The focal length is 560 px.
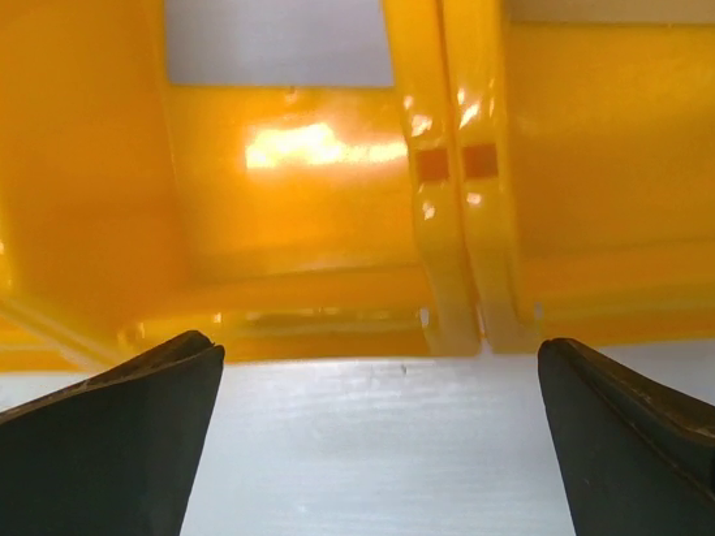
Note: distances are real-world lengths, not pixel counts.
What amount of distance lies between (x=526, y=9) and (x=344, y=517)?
19.7 cm

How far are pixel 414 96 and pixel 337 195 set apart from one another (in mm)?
87

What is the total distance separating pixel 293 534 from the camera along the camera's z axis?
9.14 inches

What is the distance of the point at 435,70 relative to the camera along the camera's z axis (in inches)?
4.46

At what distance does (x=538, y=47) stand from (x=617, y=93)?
0.093 ft

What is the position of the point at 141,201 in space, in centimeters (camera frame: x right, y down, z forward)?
(-7.1, -2.2, 19.0)

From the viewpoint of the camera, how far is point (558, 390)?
132 millimetres

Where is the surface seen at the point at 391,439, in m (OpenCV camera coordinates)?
(0.013, 0.066, 0.214)

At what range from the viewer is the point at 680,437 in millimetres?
78

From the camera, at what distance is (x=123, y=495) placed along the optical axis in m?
0.10

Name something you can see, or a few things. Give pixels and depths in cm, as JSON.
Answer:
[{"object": "orange tray", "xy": [436, 163], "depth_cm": 11.6}, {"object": "desk", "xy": [386, 489], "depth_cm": 21.8}, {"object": "pale silver-grey card", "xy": [268, 27], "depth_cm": 19.7}]

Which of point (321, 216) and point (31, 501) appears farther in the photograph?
point (321, 216)

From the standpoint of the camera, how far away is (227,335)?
176 mm

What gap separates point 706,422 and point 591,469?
30 millimetres

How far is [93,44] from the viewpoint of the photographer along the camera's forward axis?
174 mm

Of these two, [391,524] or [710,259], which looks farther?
[391,524]

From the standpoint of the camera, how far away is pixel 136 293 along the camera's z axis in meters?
0.18

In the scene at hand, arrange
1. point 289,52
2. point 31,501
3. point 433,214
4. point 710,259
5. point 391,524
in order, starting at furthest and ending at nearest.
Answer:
point 391,524 → point 289,52 → point 710,259 → point 433,214 → point 31,501
